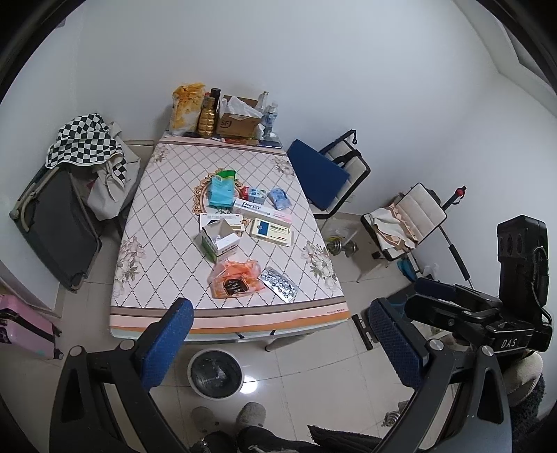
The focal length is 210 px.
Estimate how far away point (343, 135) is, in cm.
130.2
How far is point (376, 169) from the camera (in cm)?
162.3
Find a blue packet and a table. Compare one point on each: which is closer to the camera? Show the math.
Blue packet: pixel (221, 190), depth: about 70.9 cm
Table: pixel (146, 275), depth: about 47.0 cm
Depths: 47.0 < 70.9
Closer: table
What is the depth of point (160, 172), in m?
0.70
